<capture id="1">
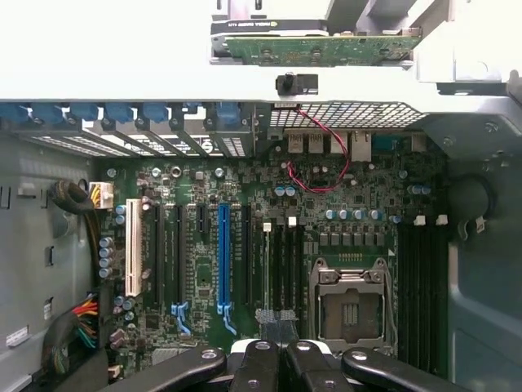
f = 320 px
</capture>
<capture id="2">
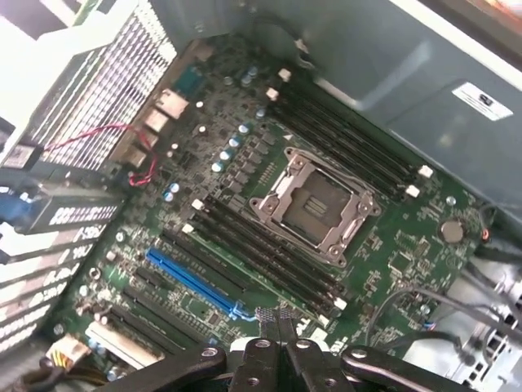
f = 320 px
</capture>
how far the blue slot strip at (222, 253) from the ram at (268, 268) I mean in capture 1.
around 4.3 cm
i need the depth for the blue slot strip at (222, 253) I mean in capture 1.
around 29.1 cm
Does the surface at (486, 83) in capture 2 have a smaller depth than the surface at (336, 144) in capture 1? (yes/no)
yes
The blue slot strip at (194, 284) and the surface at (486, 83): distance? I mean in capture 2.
around 25.1 cm
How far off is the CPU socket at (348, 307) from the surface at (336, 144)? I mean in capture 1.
around 15.0 cm
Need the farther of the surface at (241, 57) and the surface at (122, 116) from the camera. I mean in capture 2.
the surface at (241, 57)
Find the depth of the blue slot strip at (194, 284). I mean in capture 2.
around 28.2 cm
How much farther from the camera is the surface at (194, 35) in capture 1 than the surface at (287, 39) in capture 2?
5.5 cm
